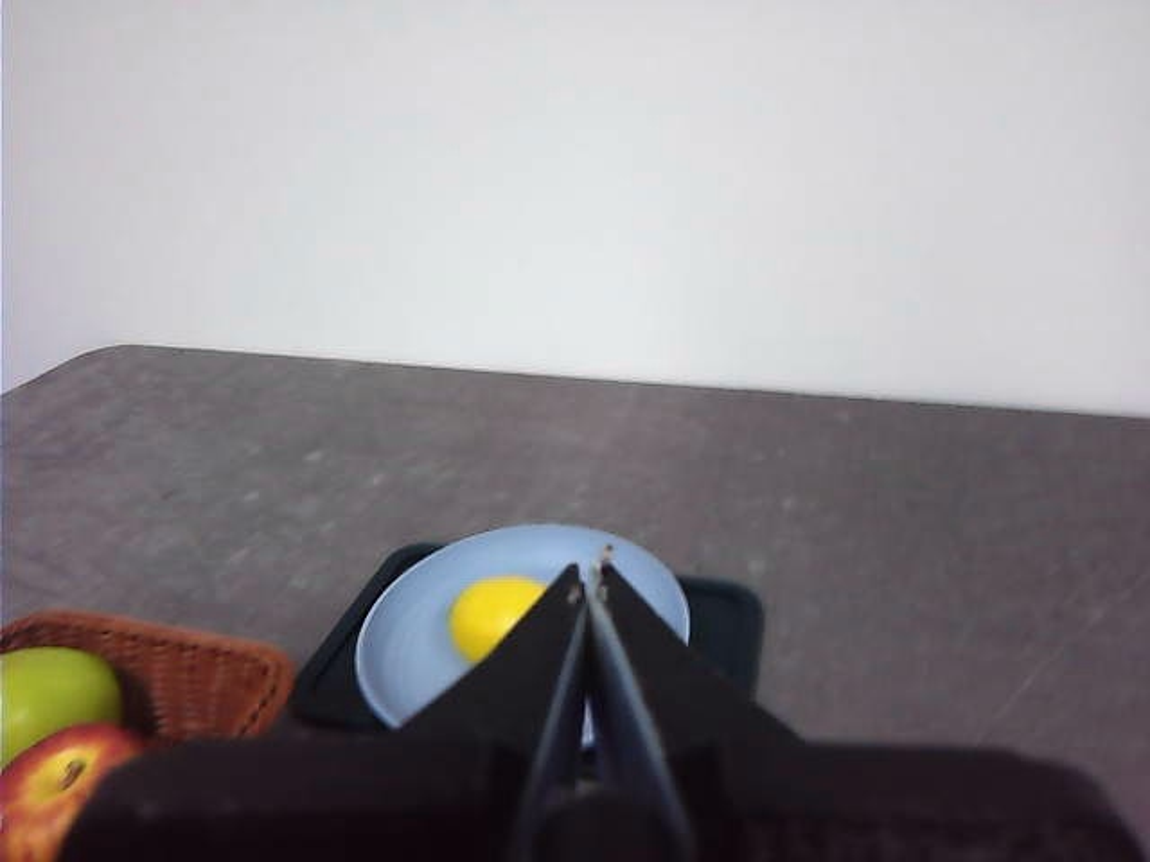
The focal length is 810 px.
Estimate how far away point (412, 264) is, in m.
0.856
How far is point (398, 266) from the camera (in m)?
0.862
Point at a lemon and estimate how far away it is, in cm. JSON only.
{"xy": [489, 609], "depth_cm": 46.2}
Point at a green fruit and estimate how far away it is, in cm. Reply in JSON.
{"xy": [54, 686], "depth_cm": 41.2}
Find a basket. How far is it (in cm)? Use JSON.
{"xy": [193, 683], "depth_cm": 45.3}
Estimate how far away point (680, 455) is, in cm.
70.8
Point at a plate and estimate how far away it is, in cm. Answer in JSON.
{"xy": [408, 663], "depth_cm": 49.0}
